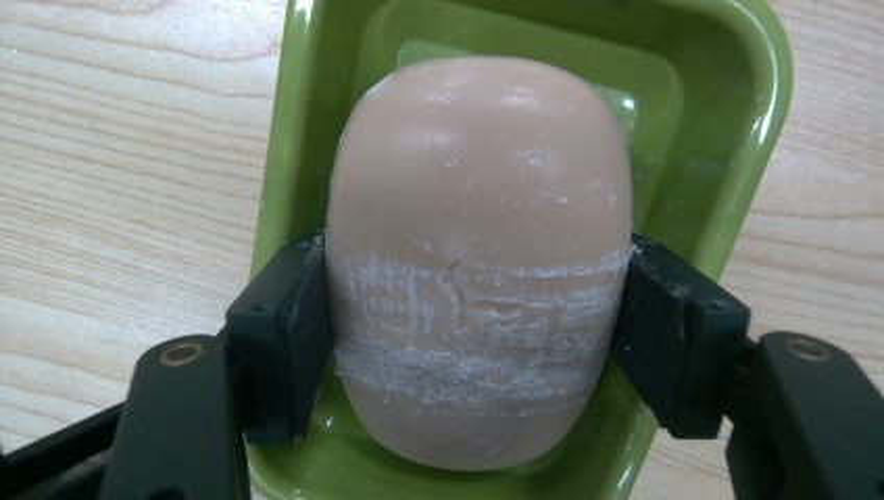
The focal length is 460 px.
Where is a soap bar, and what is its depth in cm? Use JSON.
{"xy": [480, 228], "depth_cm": 7.1}
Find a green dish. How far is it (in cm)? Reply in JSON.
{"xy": [682, 59], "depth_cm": 10.1}
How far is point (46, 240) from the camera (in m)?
0.131
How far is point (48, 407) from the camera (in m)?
0.144
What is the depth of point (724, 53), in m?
0.091
